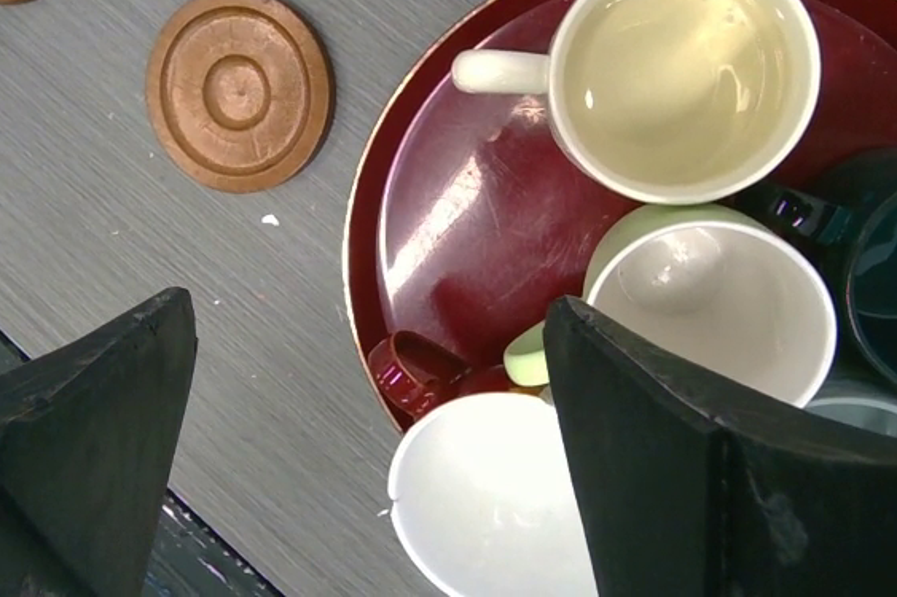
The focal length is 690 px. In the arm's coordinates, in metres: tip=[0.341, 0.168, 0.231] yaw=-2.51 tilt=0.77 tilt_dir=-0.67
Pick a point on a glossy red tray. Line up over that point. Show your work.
Glossy red tray: at (481, 215)
Spot straight below the gripper: (477, 202)
Gap right in the image ≈ 0.002 m
Gap up in the image ≈ -0.007 m
Image right, in the arm's axes = (cos(yaw), sin(yaw)) = (cos(-2.51), sin(-2.51)) = (-0.807, -0.590)
Image up, in the arm's axes = (-sin(yaw), cos(yaw)) = (0.590, -0.807)
Move = gap right × image right + gap up × image up = 0.002 × (-0.807, -0.590) + (-0.007) × (0.590, -0.807) = (-0.006, 0.004) m
Target = tip + move = (0.341, 0.168) + (-0.006, 0.004) = (0.335, 0.172) m
Distance to move = √((-0.006)² + 0.004²) = 0.007 m
Lined up already (within 0.02 m)? 0.007 < 0.02, so yes
